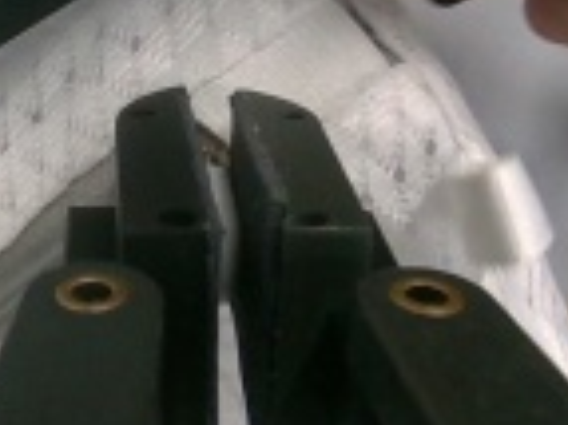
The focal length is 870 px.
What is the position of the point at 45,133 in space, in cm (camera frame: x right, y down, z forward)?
(-3.7, -1.2, 13.1)

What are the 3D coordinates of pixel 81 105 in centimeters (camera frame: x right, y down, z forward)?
(-3.2, -1.7, 13.2)

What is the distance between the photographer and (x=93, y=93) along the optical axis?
13.2 centimetres

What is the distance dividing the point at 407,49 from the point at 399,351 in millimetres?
94

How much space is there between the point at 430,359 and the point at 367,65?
87 mm

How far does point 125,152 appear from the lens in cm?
9.5

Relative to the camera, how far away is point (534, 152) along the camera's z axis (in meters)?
0.227

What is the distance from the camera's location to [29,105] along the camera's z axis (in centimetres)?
12.9

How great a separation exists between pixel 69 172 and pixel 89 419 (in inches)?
3.12

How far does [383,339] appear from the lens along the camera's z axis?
7.1 centimetres

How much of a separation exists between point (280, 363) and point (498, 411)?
0.027 m

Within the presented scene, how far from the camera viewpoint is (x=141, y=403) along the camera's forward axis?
6.2cm

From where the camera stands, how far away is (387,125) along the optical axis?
148 millimetres

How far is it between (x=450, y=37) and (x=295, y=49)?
9.6 cm

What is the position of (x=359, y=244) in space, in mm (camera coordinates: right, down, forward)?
(7, 3, 82)

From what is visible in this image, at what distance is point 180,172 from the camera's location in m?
0.091

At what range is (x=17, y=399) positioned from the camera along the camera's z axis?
0.199 feet
